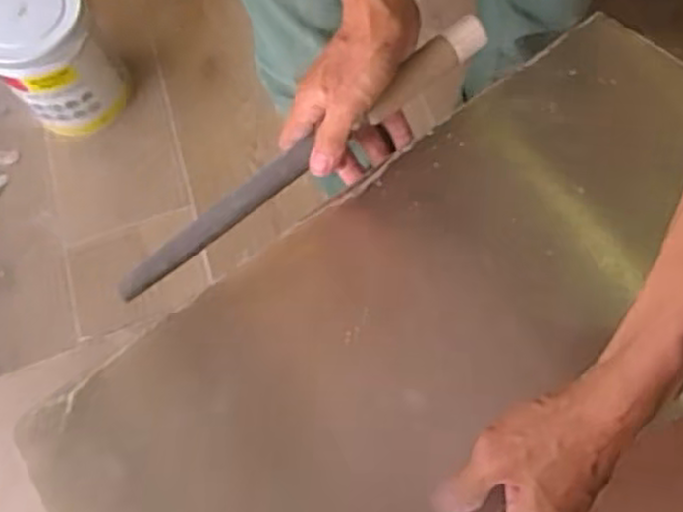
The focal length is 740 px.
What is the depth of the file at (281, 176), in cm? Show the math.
Opposite edges: (119, 287), (481, 26)
Actual size ≈ 31.5 cm
Size in pixels = √((481 − 119)² + (287 − 26)²) = 446 px
Distance = focal length × actual size ÷ size in pixels = 740 × 31.5 ÷ 446 = 52.3 cm
